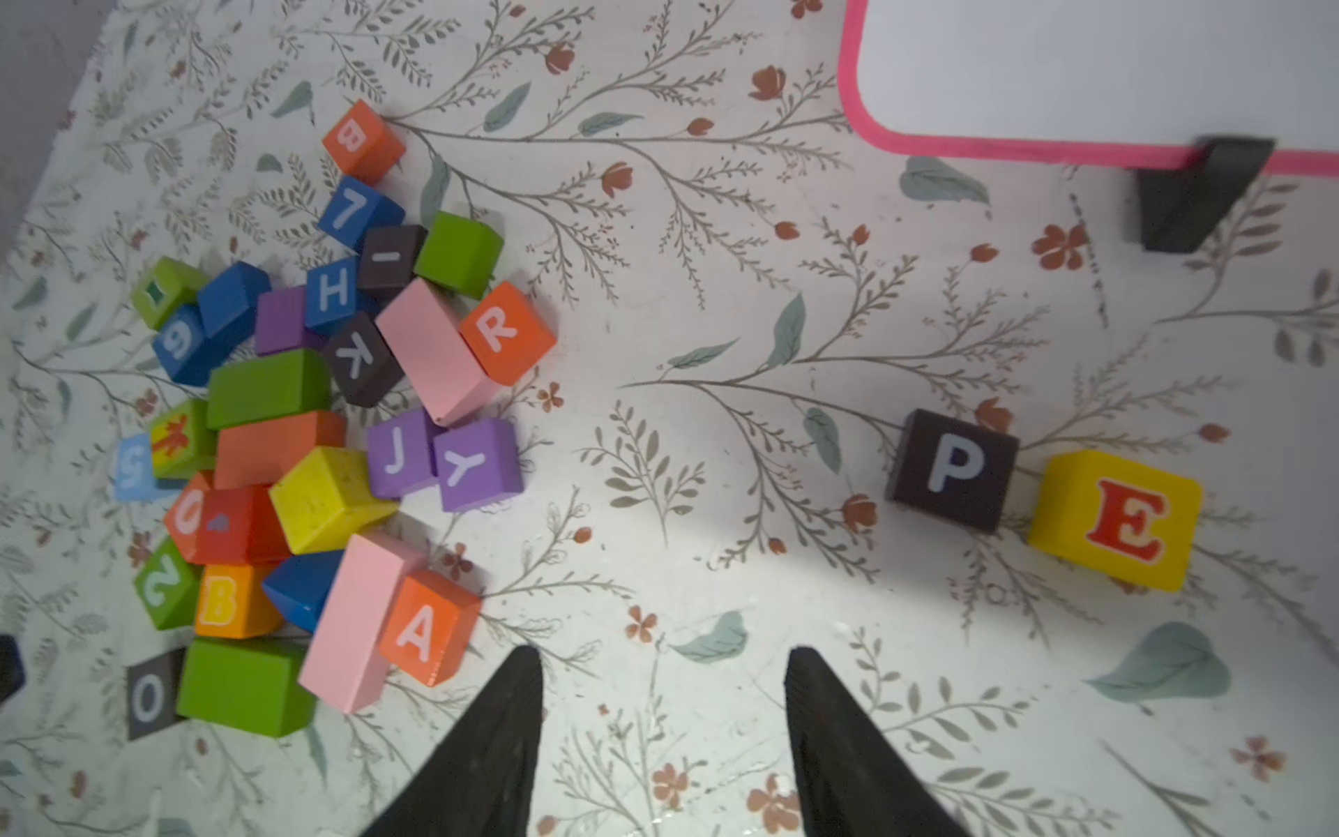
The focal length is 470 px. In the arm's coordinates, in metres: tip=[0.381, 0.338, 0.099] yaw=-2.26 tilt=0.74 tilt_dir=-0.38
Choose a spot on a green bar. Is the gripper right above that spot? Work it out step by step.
Green bar: pixel (239, 678)
Where the gripper would land: (724, 616)
Error right in the picture ≈ -0.204 m
Error up in the picture ≈ -0.031 m
Picture right, in the arm's axes = (cos(yaw), sin(yaw)) = (cos(-2.26), sin(-2.26)) = (-0.636, -0.772)
Picture up, in the arm's axes = (-sin(yaw), cos(yaw)) = (0.772, -0.636)
Move = error right × picture right + error up × picture up = -0.204 × (-0.636, -0.772) + (-0.031) × (0.772, -0.636) = (0.106, 0.177) m
Target = tip + move = (0.381, 0.338) + (0.106, 0.177) = (0.487, 0.515) m
Distance to move = √(0.106² + 0.177²) = 0.206 m
Lined up (within 0.02 m)? 0.206 ≥ 0.02, so no
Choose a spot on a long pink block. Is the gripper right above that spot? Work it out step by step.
Long pink block: pixel (346, 669)
Where the gripper would land: (724, 616)
Error right in the picture ≈ -0.151 m
Error up in the picture ≈ -0.025 m
Picture right, in the arm's axes = (cos(yaw), sin(yaw)) = (cos(-2.26), sin(-2.26)) = (-0.636, -0.772)
Picture up, in the arm's axes = (-sin(yaw), cos(yaw)) = (0.772, -0.636)
Move = error right × picture right + error up × picture up = -0.151 × (-0.636, -0.772) + (-0.025) × (0.772, -0.636) = (0.077, 0.132) m
Target = tip + move = (0.381, 0.338) + (0.077, 0.132) = (0.458, 0.470) m
Distance to move = √(0.077² + 0.132²) = 0.153 m
Lined up (within 0.02 m)? 0.153 ≥ 0.02, so no
